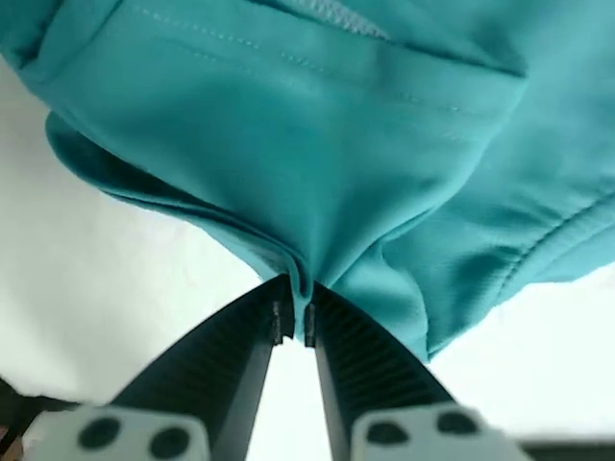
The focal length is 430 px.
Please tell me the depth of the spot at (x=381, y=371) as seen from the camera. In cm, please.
About 9.5 cm from the camera.

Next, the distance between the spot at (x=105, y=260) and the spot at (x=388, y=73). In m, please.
Looks like 0.138 m.

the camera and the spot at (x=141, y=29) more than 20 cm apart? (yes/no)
No

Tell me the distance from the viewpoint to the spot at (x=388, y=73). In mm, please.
Looks like 118 mm.

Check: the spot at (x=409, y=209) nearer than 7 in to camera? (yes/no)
Yes

